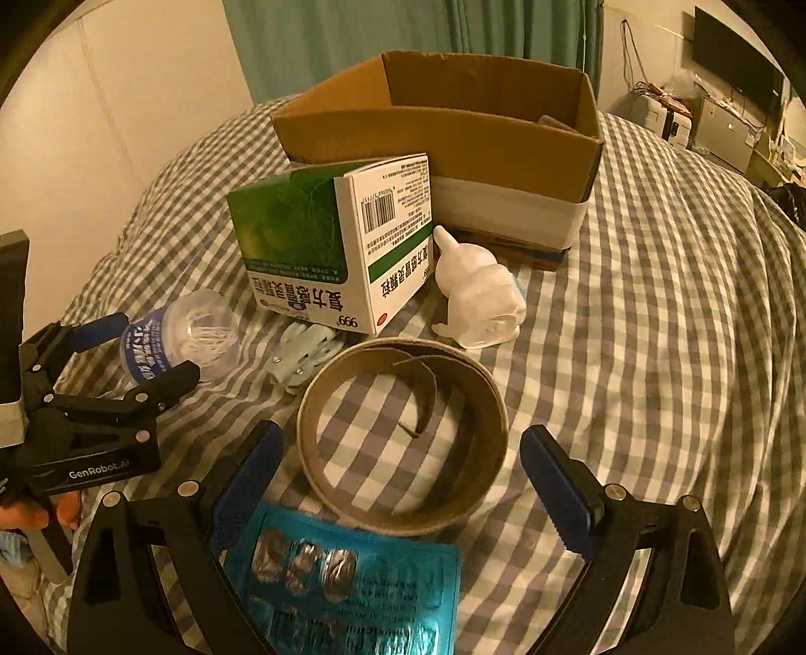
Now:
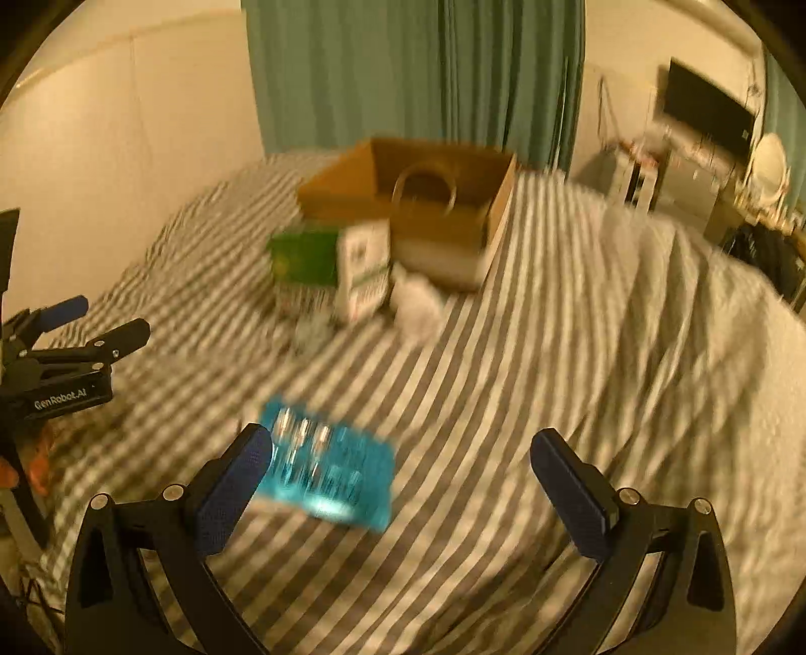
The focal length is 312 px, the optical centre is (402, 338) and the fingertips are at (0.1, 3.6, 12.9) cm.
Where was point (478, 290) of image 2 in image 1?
[561, 262]
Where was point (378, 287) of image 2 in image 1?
[416, 263]
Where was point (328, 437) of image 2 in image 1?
[348, 570]
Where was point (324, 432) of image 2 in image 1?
[341, 563]
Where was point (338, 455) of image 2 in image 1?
[367, 601]
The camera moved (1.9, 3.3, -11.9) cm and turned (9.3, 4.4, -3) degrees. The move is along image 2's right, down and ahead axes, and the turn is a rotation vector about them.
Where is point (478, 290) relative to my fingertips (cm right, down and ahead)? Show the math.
Same point in image 1: (561, 262)
Lens distortion: too large to triangulate
Depth ≈ 33.2 cm
Right of the camera ≈ 8.3 cm
Down from the camera ≈ -5.2 cm
Offset = (right, down, depth) - fingertips = (8.3, -5.2, 33.2) - (0.1, 3.6, 12.9) = (8.2, -8.8, 20.3) cm
Between the fingers? no
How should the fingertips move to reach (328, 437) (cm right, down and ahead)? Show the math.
Same point in image 1: (348, 570)
Lens distortion: too large to triangulate
Depth ≈ 19.8 cm
Right of the camera ≈ -5.0 cm
Down from the camera ≈ 6.6 cm
Offset = (right, down, depth) - fingertips = (-5.0, 6.6, 19.8) - (0.1, 3.6, 12.9) = (-5.1, 3.0, 6.9) cm
Between the fingers? no
